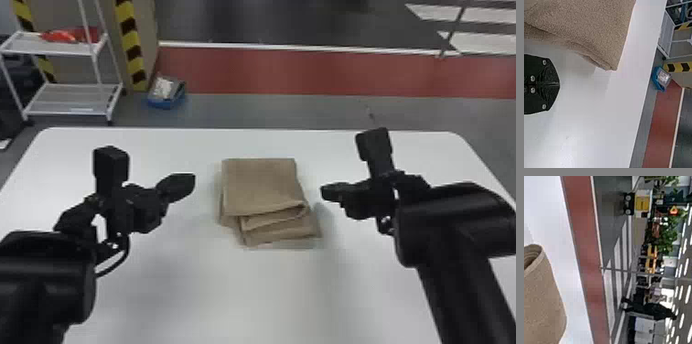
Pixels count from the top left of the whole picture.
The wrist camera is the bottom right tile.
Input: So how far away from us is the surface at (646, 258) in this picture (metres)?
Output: 8.892
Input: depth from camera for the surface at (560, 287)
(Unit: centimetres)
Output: 46.2
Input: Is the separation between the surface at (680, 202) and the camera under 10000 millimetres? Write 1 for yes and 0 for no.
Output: 1
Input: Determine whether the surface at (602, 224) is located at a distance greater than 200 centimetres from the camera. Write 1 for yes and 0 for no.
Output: 1
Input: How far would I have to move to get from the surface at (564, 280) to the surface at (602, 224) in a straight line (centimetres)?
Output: 322.8
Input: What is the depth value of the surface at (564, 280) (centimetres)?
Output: 47.9
